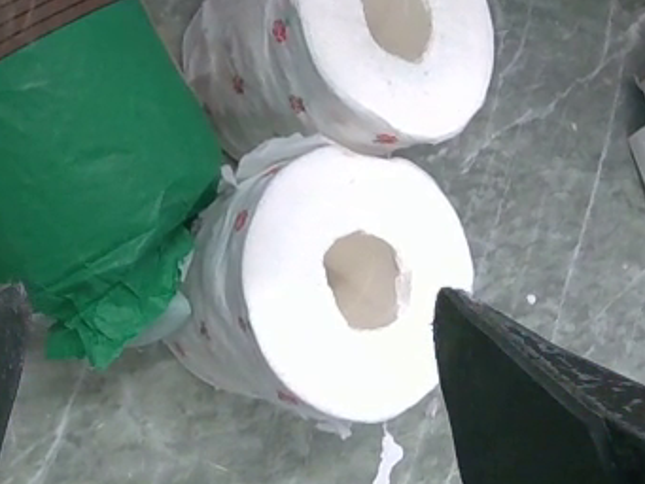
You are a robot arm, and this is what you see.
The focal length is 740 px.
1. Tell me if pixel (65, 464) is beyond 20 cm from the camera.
Yes.
